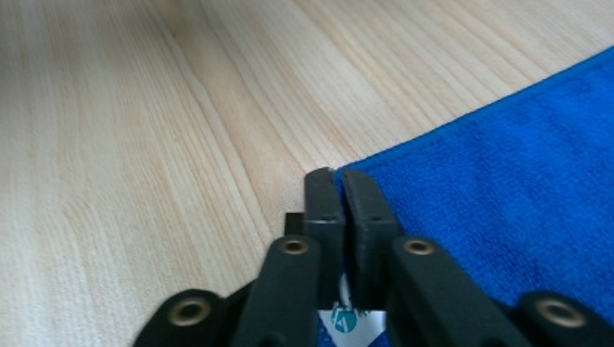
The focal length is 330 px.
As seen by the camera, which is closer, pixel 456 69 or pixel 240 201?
pixel 240 201

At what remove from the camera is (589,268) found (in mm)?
107

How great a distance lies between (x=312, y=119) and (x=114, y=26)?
126 mm

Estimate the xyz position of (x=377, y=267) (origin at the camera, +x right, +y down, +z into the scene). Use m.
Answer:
(0.017, 0.022, 0.076)

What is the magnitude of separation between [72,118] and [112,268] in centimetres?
7.7

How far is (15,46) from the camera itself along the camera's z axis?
16.9 cm

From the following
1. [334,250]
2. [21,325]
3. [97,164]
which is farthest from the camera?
[97,164]

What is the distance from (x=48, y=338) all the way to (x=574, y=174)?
194 mm

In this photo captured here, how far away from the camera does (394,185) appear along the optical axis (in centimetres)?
12.4

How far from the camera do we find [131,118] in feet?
0.474

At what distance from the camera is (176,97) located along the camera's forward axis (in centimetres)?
14.9

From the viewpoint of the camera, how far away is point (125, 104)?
0.148 metres

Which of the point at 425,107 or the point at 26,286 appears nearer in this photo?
the point at 26,286

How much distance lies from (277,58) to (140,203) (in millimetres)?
91

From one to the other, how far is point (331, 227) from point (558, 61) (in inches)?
6.01

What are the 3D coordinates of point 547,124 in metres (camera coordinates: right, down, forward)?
(0.102, -0.021, 0.135)

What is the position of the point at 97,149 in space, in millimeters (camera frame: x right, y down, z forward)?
(-89, -10, 137)

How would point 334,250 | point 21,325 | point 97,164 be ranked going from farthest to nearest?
1. point 97,164
2. point 21,325
3. point 334,250

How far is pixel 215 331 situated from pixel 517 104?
150 mm

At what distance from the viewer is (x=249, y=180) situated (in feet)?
0.419

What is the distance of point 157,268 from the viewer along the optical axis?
0.113 meters

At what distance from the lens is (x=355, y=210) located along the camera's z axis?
0.081m
